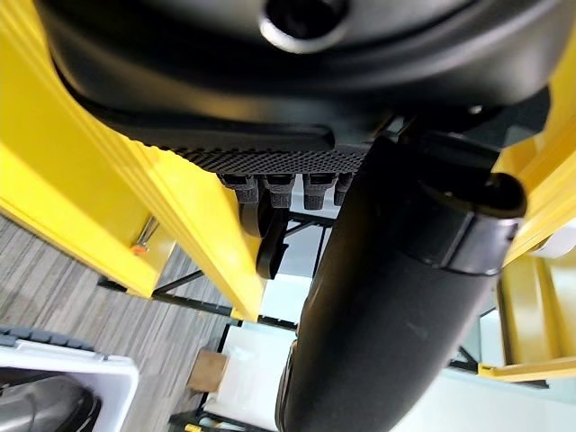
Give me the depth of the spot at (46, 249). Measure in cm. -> 71.3 centimetres
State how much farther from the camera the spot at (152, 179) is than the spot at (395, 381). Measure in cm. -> 21.4 centimetres
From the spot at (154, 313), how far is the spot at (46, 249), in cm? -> 53.4 centimetres
